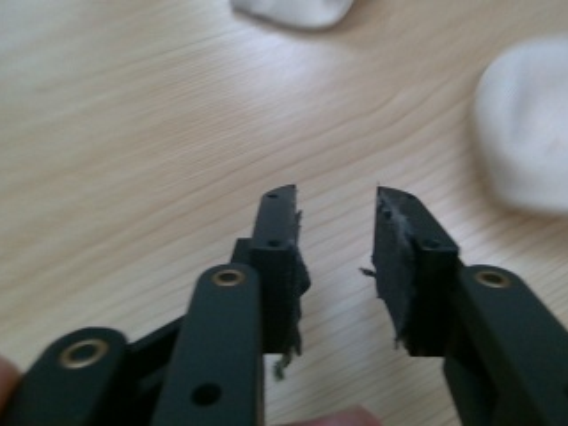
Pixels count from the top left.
In the depth comparison of point (276,373) and point (132,43), the closer one is point (276,373).
The distance from the camera to point (331,148) comes out to 0.152 metres.
The distance between the lens and point (400,27) is 0.181 metres.
